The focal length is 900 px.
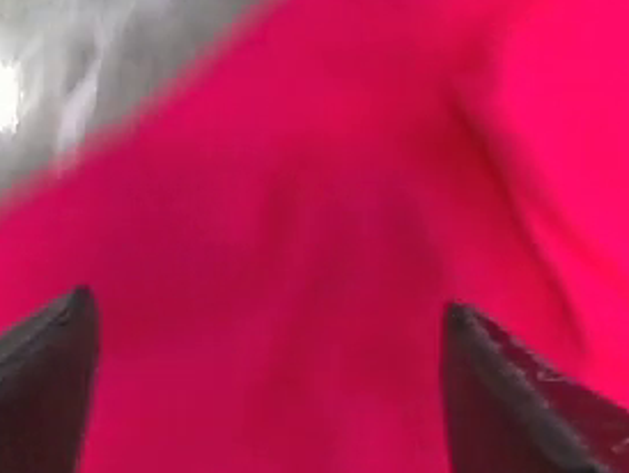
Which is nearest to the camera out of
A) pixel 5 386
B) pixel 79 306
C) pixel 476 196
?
pixel 5 386

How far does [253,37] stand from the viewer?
19.1cm

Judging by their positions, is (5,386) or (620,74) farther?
(620,74)

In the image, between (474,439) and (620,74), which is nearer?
(474,439)

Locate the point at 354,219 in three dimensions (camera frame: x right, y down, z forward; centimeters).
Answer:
(0.9, -0.4, 20.3)

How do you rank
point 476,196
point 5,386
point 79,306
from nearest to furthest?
1. point 5,386
2. point 79,306
3. point 476,196

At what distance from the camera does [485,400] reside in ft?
0.384

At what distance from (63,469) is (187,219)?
7.1cm

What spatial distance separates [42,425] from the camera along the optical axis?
0.122 meters

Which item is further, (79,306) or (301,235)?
(301,235)

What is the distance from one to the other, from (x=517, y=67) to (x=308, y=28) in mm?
49

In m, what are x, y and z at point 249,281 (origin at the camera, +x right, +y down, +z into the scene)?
(-0.014, 0.010, 0.197)

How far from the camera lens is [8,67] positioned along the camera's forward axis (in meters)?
0.184

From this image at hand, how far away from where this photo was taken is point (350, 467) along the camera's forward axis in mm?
213

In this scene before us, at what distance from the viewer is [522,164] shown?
0.208 meters

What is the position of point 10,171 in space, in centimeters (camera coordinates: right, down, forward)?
(-6.4, -1.4, 18.8)

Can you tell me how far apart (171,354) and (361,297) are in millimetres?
44

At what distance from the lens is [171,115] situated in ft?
0.622

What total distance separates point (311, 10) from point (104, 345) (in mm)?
84

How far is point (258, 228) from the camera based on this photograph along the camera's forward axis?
197mm

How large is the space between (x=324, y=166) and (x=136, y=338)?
0.055 metres

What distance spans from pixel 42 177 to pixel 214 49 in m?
0.046

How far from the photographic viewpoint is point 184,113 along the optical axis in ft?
0.623
